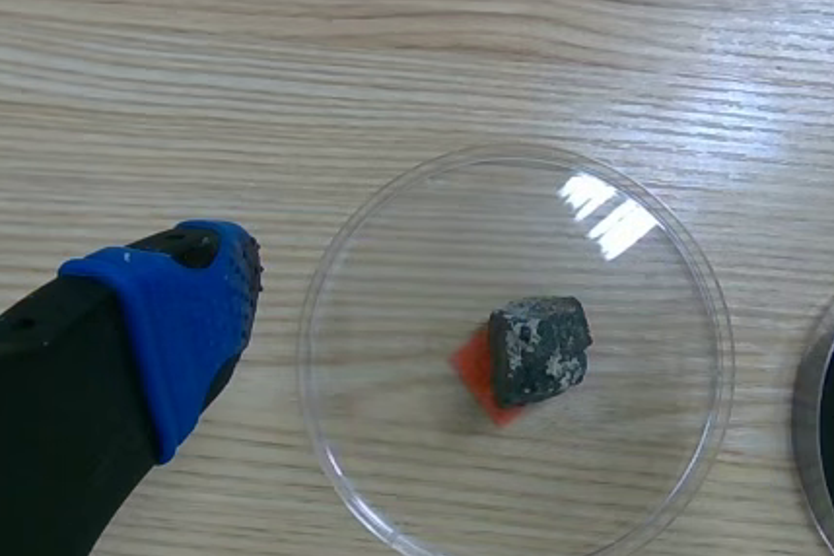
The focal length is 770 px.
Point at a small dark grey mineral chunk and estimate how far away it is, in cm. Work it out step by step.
Pixel: (539, 335)
Edge pixels: (537, 297), (545, 400)
Size in the image = sqrt((545 - 537)^2 + (400 - 297)^2) = 103 px
True size: about 2.2 cm
Distance from the camera = focal length * true size / size in the image = 770 * 2.2 / 103 = 16.4 cm
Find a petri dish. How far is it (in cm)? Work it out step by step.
Pixel: (551, 494)
Edge pixels: (300, 362), (731, 362)
Size in the image = 731 - 300 = 431 px
True size: about 9.9 cm
Distance from the camera = focal length * true size / size in the image = 770 * 9.9 / 431 = 17.7 cm
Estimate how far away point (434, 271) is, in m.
0.180
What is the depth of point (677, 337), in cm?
17.8
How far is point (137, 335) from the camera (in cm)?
9.0
